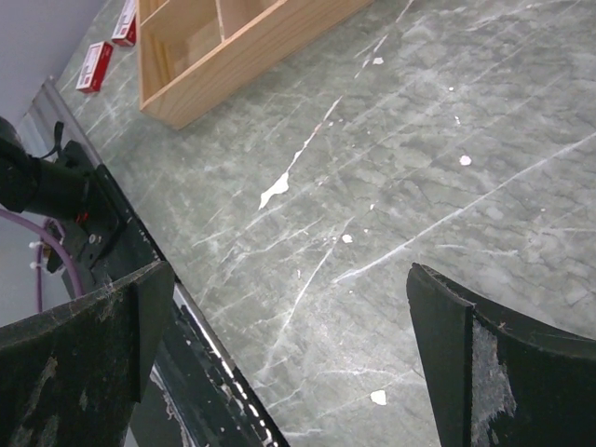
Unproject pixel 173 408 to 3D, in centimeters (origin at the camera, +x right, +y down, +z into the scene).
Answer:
(-10.4, 15.4, 33.8)

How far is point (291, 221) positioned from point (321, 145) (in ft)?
0.213

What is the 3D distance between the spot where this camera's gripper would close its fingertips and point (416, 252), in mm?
136

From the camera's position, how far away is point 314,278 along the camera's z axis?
298 mm

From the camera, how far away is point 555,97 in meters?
0.236

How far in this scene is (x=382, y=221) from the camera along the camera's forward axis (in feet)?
0.915

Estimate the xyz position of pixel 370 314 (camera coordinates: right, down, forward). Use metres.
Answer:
(0.048, 0.060, 0.268)

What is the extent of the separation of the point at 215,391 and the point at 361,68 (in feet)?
0.925

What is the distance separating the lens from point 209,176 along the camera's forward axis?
389 mm

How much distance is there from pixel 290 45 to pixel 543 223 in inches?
9.88

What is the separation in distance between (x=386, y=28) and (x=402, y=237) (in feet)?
0.560

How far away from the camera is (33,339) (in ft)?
0.262

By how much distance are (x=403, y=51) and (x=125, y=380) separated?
28.6 cm

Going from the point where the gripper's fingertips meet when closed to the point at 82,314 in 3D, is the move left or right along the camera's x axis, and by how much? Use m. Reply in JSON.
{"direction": "left", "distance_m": 0.048}

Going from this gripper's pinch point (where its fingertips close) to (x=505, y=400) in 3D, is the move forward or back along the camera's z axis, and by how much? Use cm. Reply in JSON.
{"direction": "back", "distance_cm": 7.2}

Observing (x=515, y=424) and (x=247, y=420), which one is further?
(x=247, y=420)

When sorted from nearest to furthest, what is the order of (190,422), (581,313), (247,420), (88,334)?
(88,334)
(581,313)
(247,420)
(190,422)

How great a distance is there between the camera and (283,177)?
1.107ft

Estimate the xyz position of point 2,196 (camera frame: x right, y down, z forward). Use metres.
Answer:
(-0.298, -0.027, 0.409)

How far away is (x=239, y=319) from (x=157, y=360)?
0.324 ft

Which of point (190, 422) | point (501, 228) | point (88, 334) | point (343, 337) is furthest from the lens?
point (190, 422)

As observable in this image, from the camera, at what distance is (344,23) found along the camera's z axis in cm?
34.1

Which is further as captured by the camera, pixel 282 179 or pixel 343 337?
pixel 282 179

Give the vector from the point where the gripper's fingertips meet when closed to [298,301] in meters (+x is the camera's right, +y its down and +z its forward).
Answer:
(0.003, 0.040, 0.152)

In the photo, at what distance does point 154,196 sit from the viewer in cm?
43.1

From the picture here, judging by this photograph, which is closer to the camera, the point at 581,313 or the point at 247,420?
the point at 581,313

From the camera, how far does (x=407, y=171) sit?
0.910ft
